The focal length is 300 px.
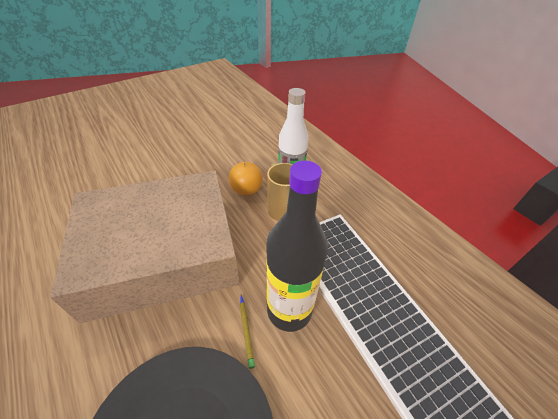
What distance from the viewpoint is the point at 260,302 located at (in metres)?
0.519

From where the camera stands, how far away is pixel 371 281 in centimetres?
53.2

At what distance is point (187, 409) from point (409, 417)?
0.967 ft

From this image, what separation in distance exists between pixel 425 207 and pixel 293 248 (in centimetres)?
184.8

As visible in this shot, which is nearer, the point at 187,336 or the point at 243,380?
the point at 243,380

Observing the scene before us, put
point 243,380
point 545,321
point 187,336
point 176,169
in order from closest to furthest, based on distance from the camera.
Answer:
point 243,380, point 187,336, point 545,321, point 176,169

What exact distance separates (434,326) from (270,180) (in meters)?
0.369

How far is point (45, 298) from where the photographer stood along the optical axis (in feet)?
1.682

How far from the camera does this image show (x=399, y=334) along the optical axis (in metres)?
0.472

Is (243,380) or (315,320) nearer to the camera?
(243,380)

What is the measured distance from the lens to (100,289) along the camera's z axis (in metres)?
0.438

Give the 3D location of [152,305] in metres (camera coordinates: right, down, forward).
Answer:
(-0.211, 0.160, 0.507)

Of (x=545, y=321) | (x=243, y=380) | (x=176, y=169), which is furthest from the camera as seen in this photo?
(x=176, y=169)

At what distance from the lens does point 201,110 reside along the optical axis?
93.6cm

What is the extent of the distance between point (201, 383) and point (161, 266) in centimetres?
17.5

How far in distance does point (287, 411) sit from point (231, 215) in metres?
0.370

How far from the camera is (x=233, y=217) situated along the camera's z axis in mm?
646

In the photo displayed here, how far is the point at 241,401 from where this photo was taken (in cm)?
41.0

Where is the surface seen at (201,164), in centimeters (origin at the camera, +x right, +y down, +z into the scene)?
(-19.4, -11.2, 76.2)

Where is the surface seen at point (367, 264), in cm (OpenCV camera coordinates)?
(16.1, 10.0, 55.5)

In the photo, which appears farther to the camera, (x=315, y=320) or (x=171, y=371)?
(x=315, y=320)

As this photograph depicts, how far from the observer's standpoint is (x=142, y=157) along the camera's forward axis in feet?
2.541

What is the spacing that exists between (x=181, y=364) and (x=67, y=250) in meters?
0.249
